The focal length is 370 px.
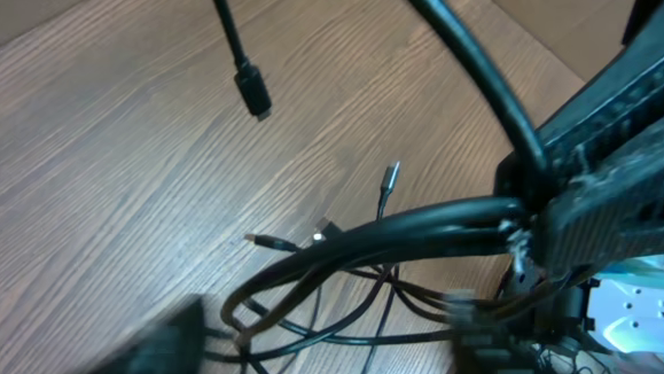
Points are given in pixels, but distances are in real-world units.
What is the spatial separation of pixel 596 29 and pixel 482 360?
89.1 cm

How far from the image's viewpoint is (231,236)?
1.608ft

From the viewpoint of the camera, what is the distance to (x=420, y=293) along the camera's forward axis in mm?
539

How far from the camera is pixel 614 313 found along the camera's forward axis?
1.190ft

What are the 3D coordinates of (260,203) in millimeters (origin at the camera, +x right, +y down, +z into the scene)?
(-98, 23, 515)

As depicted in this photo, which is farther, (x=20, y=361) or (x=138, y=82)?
(x=138, y=82)

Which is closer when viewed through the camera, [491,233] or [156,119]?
[491,233]

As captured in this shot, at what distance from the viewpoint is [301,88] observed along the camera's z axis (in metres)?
0.59

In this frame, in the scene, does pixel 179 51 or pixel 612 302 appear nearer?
pixel 612 302

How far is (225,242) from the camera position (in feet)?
1.59

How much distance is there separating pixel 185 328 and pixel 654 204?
0.296 ft

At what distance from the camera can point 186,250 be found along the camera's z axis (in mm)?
469

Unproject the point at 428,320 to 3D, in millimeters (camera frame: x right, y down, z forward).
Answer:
(137, 190, 530)

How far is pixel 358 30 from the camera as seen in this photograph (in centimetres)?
66.2

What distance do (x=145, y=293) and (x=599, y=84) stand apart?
1.588ft

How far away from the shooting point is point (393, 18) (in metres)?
0.70

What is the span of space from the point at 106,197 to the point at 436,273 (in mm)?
462

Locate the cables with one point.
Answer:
[426,220]
